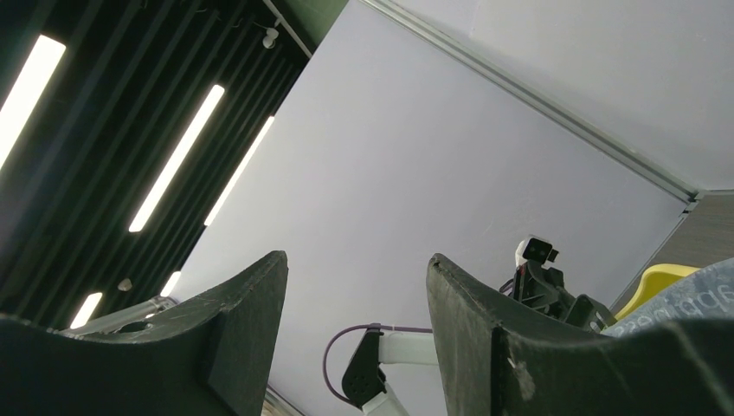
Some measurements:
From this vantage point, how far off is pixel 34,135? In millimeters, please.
1643 millimeters.
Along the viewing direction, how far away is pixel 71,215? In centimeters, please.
205.6 centimeters.
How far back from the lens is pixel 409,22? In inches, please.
36.2 inches.
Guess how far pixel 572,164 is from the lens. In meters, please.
0.883 meters.
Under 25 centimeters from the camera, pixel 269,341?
Yes.
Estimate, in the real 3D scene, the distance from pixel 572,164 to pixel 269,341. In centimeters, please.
93.9 centimeters.
